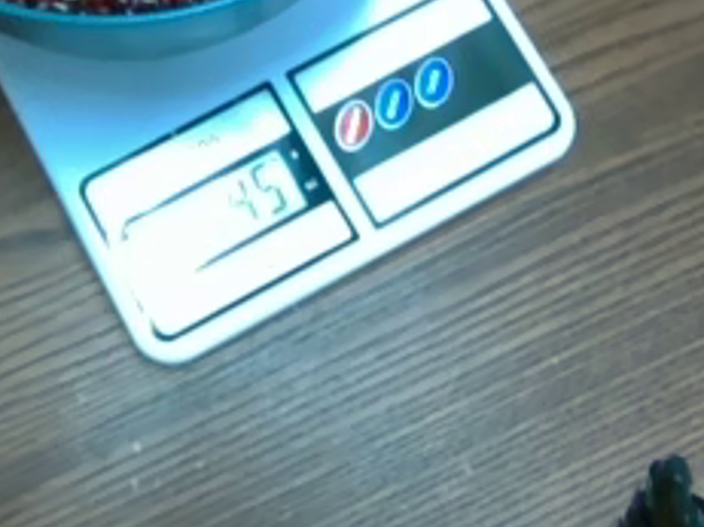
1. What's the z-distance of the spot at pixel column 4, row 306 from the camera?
Maybe 30.2 centimeters.
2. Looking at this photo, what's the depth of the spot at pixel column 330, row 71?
I'd estimate 30.9 centimeters.
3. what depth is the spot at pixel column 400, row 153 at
I'd estimate 31.0 centimeters.
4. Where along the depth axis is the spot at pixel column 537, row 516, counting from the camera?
About 30.9 centimeters from the camera.
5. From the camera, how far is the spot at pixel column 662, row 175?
The camera is 33.6 centimeters from the spot at pixel column 662, row 175.
